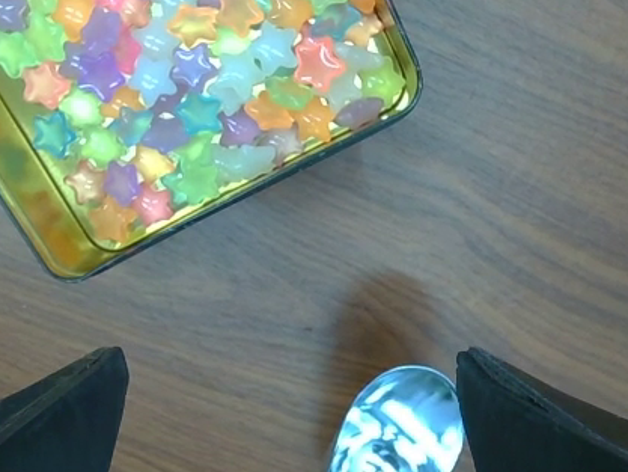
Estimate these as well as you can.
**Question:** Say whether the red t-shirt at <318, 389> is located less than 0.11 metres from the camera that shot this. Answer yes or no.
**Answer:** No red t-shirt visible

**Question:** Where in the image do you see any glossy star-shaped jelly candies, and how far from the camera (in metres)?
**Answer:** <176, 64>, 0.26 metres

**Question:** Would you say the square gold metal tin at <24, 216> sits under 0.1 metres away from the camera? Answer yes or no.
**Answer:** No

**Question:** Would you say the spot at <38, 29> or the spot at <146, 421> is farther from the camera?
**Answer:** spot at <146, 421>

